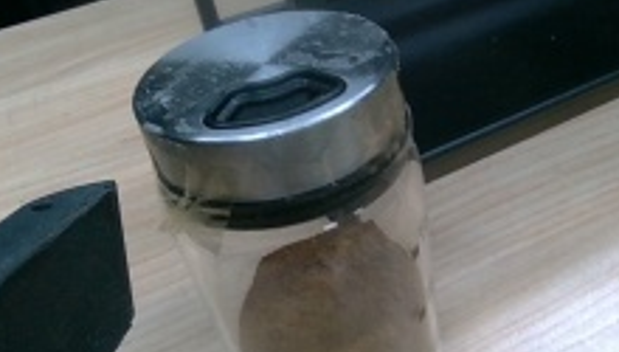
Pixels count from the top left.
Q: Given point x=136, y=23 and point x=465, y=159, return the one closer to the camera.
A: Point x=465, y=159.
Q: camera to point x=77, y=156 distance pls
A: 0.295 meters.
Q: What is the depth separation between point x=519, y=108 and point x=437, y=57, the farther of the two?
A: 0.049 meters.
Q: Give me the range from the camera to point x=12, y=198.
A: 0.275 meters.
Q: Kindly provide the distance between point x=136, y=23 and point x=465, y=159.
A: 0.283 meters.
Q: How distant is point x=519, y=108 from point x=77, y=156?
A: 0.202 meters.
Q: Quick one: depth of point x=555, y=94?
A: 0.253 meters.
